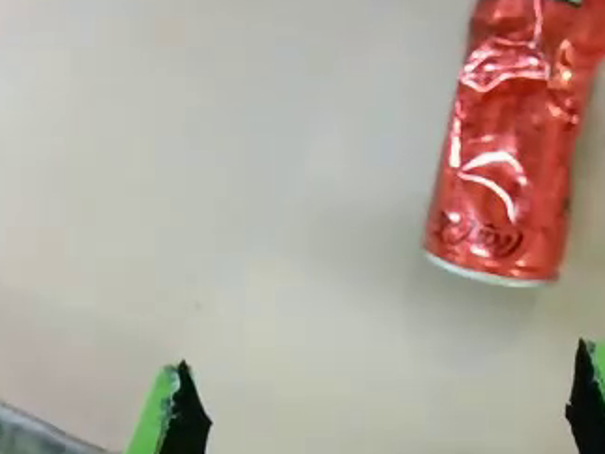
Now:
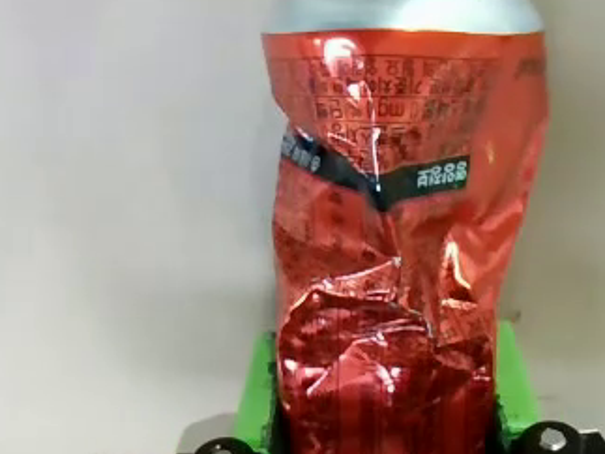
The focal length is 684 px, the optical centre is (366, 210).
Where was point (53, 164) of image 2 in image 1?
[336, 10]
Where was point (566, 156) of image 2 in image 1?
out of view
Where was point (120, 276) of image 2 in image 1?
[364, 85]
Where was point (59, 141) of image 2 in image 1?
out of view
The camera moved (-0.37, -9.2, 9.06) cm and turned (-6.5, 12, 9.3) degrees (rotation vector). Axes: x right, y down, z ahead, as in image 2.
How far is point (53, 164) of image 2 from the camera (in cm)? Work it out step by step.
In image 1: (336, 10)
Lens distortion: too large to triangulate
Depth by eye ~ 15.9 cm
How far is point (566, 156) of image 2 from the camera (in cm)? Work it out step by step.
In image 1: out of view, so can't triangulate
Depth by eye ~ 15.3 cm
